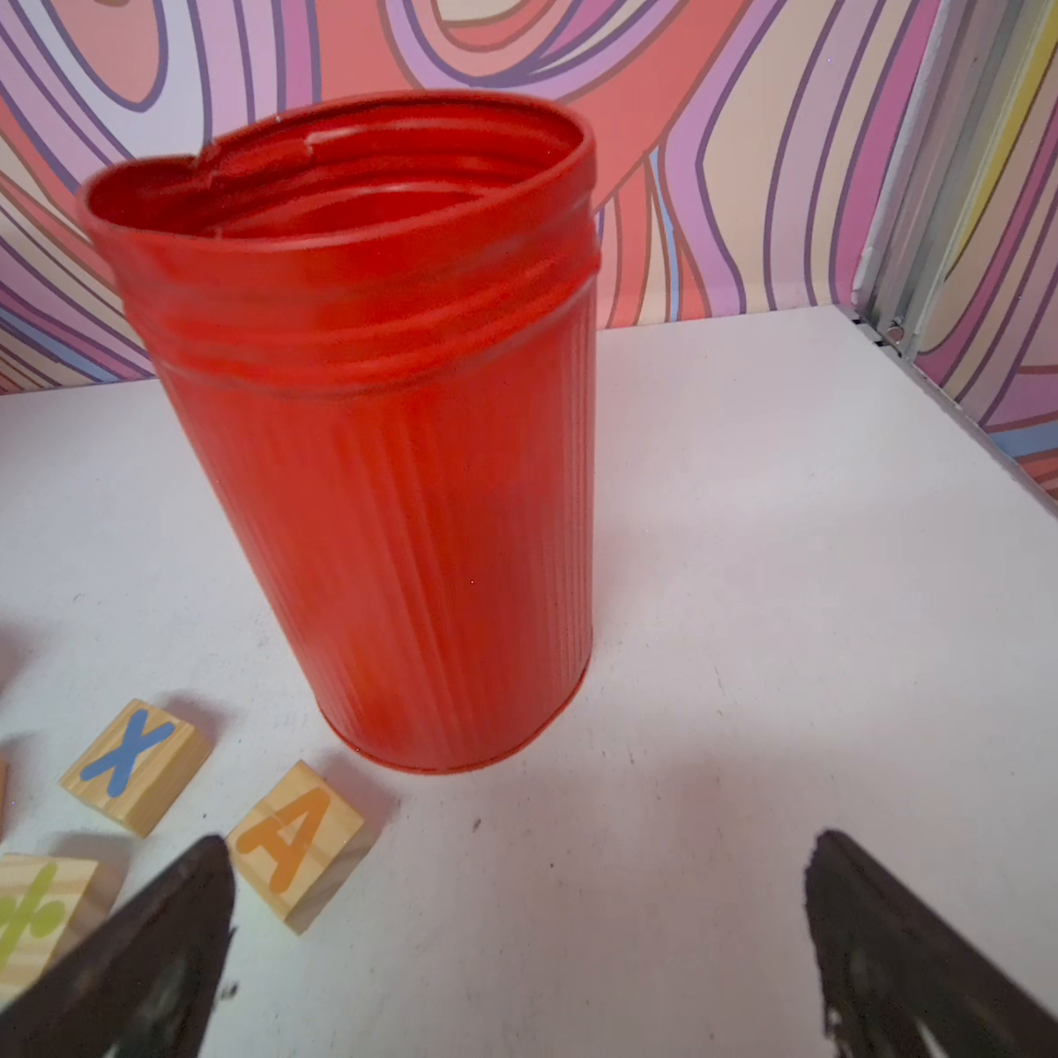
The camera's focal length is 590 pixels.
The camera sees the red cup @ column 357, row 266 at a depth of 0.09 m.
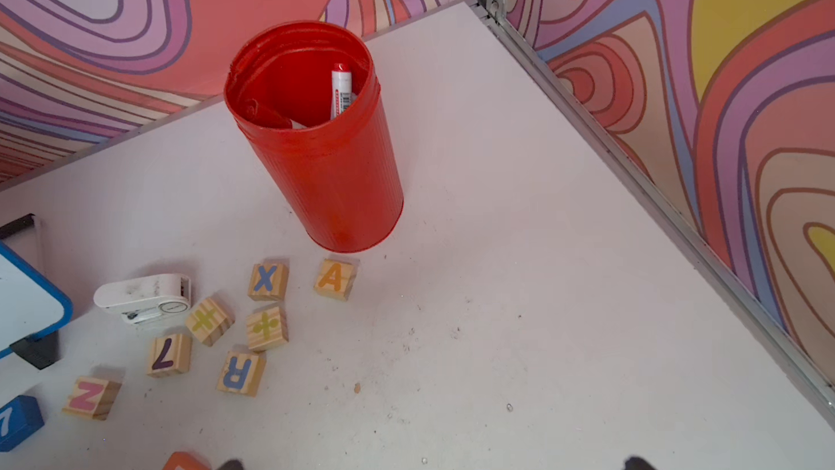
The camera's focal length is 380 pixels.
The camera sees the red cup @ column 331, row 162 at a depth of 0.28 m.
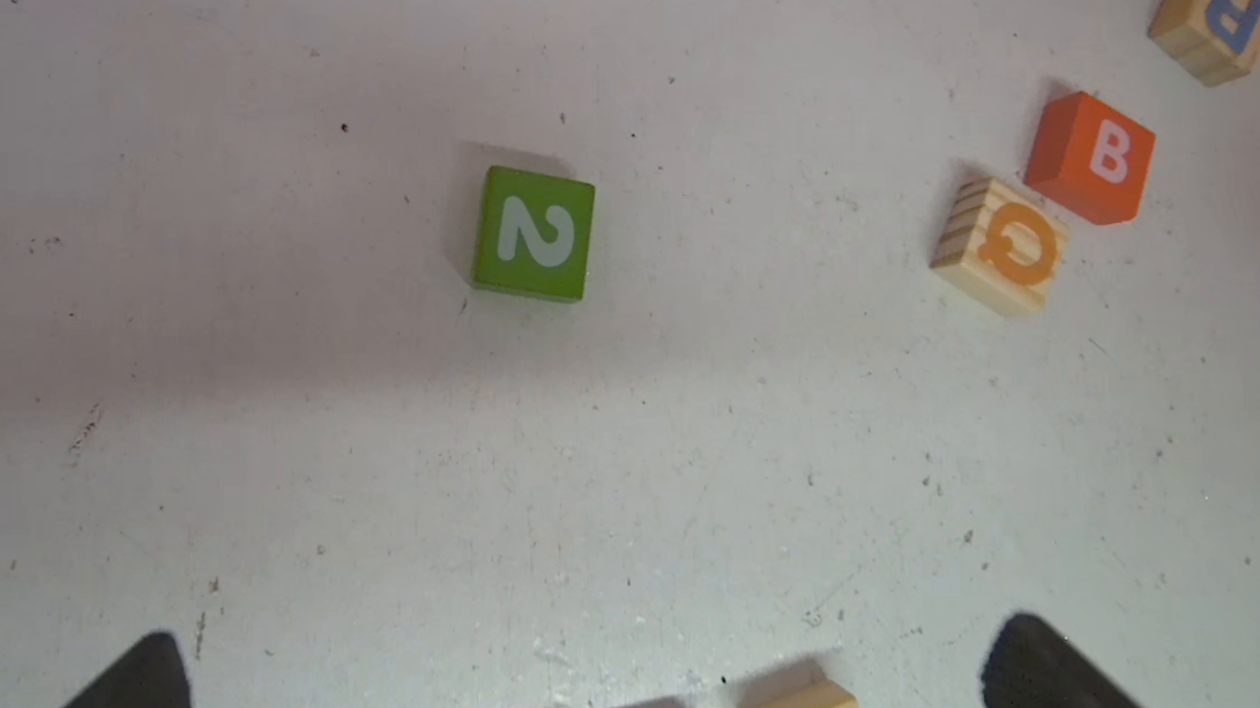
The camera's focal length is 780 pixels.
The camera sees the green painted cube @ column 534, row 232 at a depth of 0.20 m.
